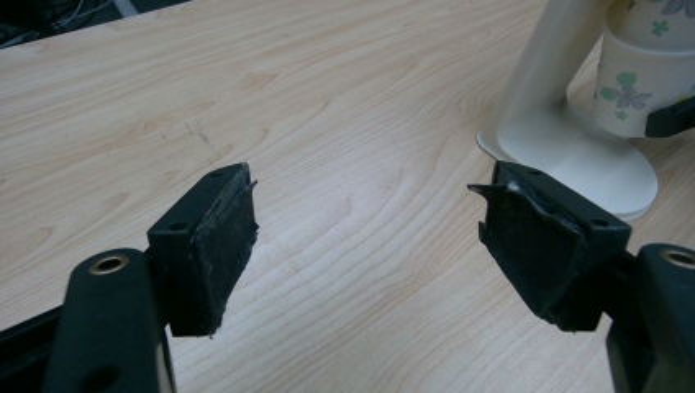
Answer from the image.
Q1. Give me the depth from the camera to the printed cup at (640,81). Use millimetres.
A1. 233 mm.

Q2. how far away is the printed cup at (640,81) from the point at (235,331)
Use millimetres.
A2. 303 mm.

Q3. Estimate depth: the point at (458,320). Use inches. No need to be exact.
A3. 9 in.

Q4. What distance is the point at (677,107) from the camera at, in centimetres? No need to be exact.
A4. 24 cm.

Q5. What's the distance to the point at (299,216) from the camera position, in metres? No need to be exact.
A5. 0.25 m.

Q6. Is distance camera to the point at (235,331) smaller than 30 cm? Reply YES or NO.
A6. YES.

